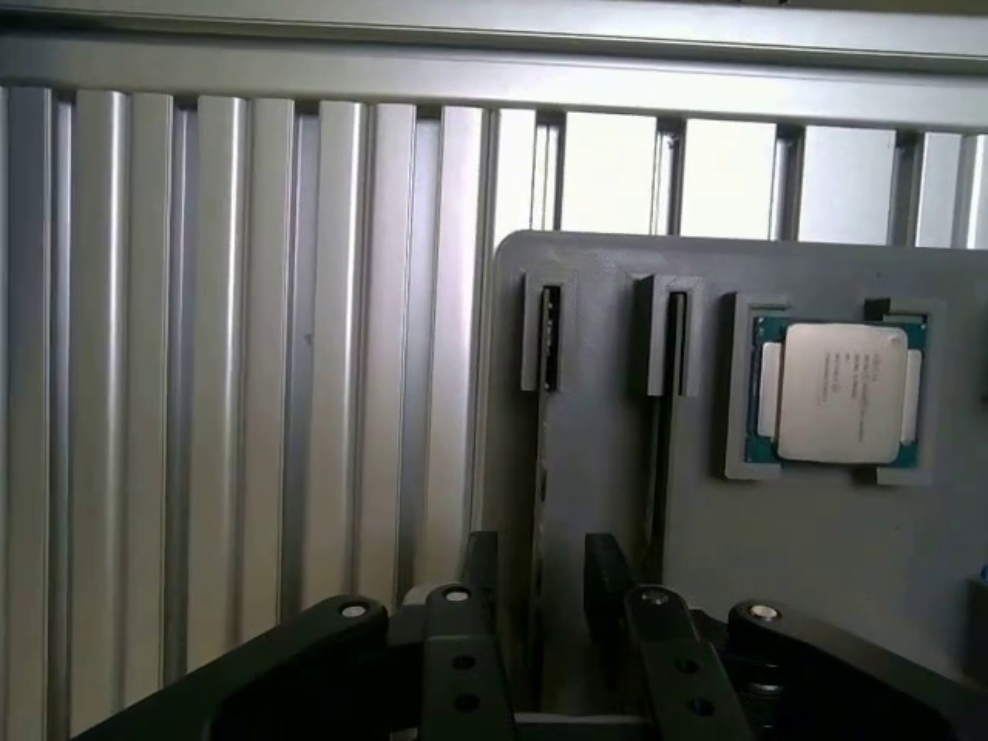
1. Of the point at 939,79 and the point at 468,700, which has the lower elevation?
The point at 939,79 is lower.
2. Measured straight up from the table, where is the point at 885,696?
It's 4.9 in up.
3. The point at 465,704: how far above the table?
It's 5.0 in up.
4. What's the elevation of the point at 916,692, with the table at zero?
It's 5.0 in up.
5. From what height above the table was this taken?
It's 8.0 in up.
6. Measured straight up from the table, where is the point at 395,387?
It's 0.0 in up.
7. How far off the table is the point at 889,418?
It's 0.8 in up.
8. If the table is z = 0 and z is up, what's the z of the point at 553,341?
It's 1.1 in up.
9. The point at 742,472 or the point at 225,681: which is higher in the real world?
It's the point at 225,681.
